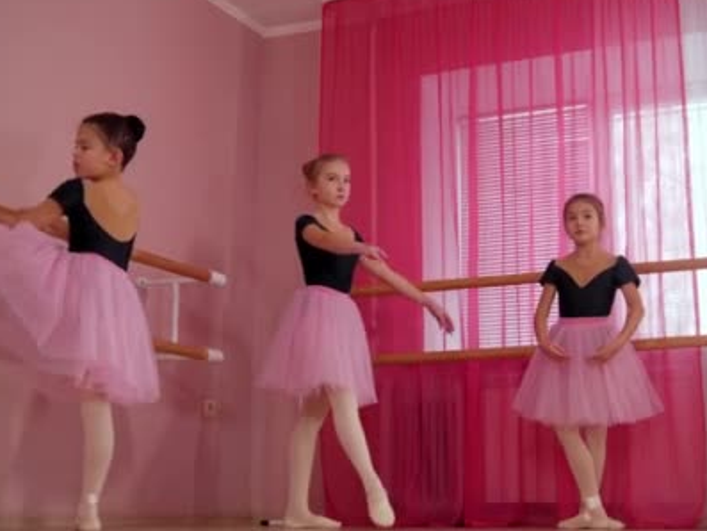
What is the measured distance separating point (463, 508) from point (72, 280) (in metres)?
1.77

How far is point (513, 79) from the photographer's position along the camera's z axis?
4176 mm

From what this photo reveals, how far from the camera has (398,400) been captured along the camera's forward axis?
414 cm

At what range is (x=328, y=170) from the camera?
3509 millimetres

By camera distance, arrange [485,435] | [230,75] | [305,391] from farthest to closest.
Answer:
[230,75], [485,435], [305,391]

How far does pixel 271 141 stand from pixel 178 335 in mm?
1064

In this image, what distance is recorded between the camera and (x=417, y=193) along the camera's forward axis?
427cm

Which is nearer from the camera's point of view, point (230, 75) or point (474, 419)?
point (474, 419)

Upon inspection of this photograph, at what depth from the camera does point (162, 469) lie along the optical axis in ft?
13.4

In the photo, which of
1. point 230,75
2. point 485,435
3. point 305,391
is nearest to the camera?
point 305,391

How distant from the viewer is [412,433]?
4.08 metres

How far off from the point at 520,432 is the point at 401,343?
57 centimetres

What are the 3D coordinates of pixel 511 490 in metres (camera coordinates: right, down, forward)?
(0.55, 0.78, 3.89)

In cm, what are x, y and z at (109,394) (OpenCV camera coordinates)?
(-61, 32, 283)

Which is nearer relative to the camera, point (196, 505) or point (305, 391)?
point (305, 391)

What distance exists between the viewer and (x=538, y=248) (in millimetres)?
3999

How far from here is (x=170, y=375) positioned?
417cm

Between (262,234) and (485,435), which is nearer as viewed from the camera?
(485,435)

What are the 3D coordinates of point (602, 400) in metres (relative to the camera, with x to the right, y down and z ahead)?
(0.77, 0.41, 3.44)

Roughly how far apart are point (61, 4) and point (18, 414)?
1383 mm

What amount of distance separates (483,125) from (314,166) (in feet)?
2.96

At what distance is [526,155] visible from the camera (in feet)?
13.4

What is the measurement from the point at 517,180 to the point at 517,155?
3.8 inches
